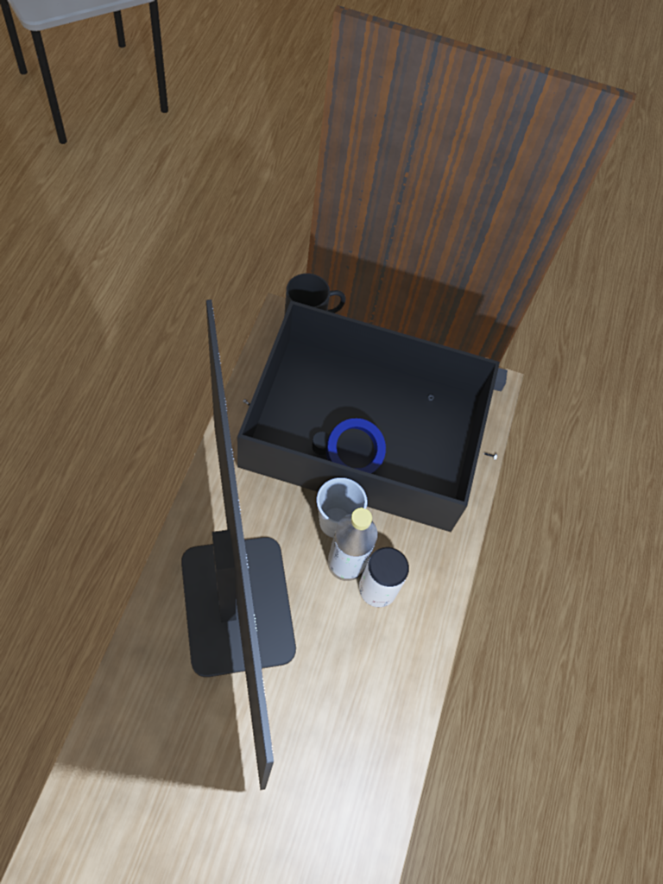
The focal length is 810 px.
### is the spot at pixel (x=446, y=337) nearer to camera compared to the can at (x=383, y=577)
no

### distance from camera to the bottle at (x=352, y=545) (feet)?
4.1 ft

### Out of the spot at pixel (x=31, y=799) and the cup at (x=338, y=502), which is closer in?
the cup at (x=338, y=502)

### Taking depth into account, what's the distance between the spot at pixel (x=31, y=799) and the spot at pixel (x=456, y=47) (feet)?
6.0 ft

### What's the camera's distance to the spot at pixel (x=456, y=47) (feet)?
4.8 ft

